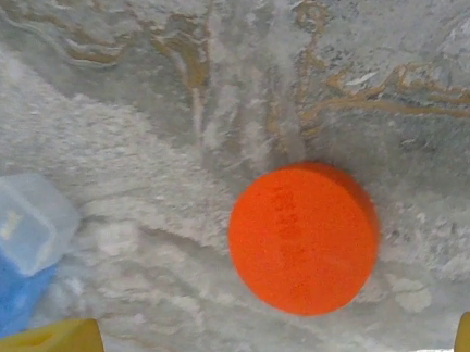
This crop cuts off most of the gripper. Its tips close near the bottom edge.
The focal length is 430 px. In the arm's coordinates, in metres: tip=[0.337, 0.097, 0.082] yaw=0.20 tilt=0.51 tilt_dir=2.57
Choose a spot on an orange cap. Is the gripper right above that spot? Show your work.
Orange cap: pixel (302, 235)
Going straight down, the gripper lands at: (332, 271)
Gap right in the image ≈ -0.009 m
Gap up in the image ≈ 0.011 m
Image right, in the arm's axes = (cos(yaw), sin(yaw)) = (cos(0.20), sin(0.20)) = (0.980, 0.199)
Image up, in the arm's axes = (-sin(yaw), cos(yaw)) = (-0.199, 0.980)
Move = gap right × image right + gap up × image up = -0.009 × (0.980, 0.199) + 0.011 × (-0.199, 0.980) = (-0.011, 0.009) m
New position = tip + move = (0.337, 0.097) + (-0.011, 0.009) = (0.326, 0.106) m
Length of the move = √((-0.011)² + 0.009²) = 0.014 m
Lined up (within 0.02 m)? 0.014 < 0.02, so yes
